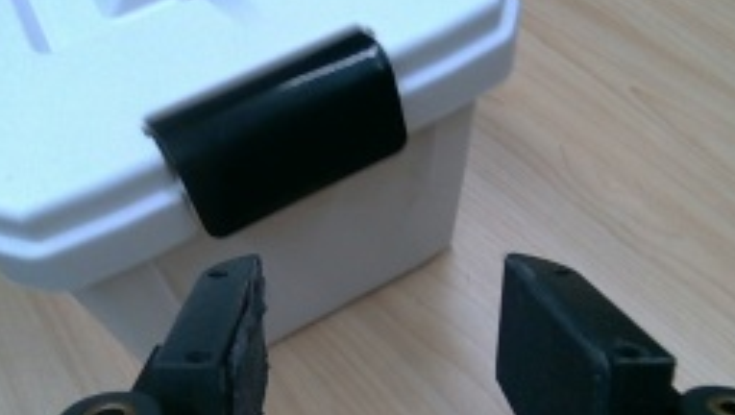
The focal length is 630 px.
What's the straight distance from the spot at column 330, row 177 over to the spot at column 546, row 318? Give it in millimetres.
It's about 109 mm.

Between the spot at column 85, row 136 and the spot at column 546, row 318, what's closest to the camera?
It's the spot at column 546, row 318.

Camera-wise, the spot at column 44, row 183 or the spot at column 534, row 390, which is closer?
The spot at column 534, row 390, by the look of it.

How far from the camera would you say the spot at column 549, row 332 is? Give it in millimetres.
84 mm from the camera.

